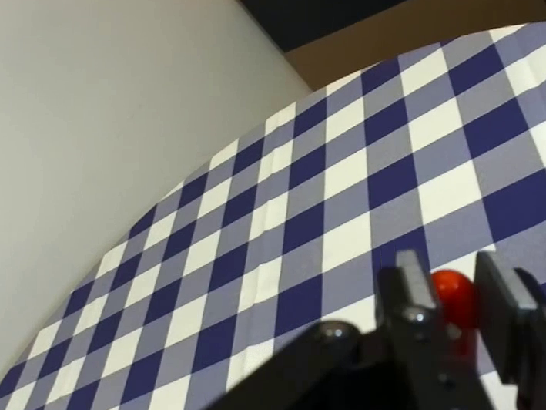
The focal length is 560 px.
Estimate the camera's range to the spot at (439, 364). In millimetres, please. -> 99
Check if the spot at (379, 22) is closer to camera than the spot at (73, 12). True or false? -> False
Estimate how far from the lens the spot at (165, 137) is. In millimetres, please. -> 956
I want to know how far the spot at (293, 4) is from the camera. In millimetres, please. -> 1127
